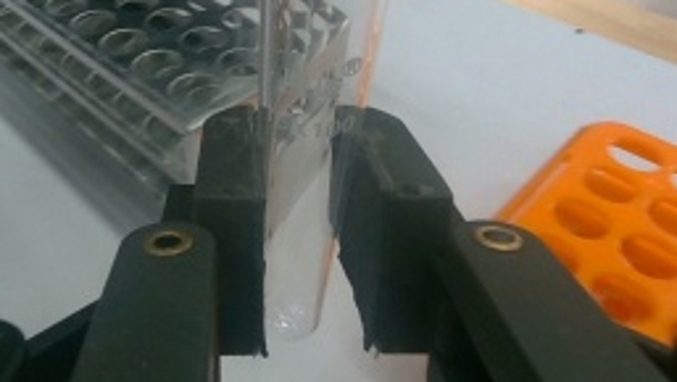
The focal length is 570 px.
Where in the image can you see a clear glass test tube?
(320,82)

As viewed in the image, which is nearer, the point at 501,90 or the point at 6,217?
the point at 6,217

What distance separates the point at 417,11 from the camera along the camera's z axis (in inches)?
15.69

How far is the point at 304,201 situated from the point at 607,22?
16.97 inches

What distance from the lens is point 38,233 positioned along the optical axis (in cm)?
24.1

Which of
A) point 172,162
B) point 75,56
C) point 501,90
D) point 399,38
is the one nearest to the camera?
point 172,162

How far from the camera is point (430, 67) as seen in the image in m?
0.351

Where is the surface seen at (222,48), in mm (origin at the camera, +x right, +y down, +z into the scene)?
(-46, -56, 221)

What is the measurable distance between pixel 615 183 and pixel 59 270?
21.8cm

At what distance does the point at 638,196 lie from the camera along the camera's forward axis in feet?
0.706

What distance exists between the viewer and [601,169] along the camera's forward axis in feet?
0.736

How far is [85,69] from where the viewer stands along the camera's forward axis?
0.777 ft

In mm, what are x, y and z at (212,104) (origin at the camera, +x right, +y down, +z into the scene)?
(-45, -31, 197)

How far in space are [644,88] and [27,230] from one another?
1.107 ft

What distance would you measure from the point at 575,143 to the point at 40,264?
0.222 meters

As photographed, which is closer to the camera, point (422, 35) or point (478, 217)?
point (478, 217)

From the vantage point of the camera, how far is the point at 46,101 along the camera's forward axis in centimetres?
28.9

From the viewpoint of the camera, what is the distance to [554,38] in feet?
1.255
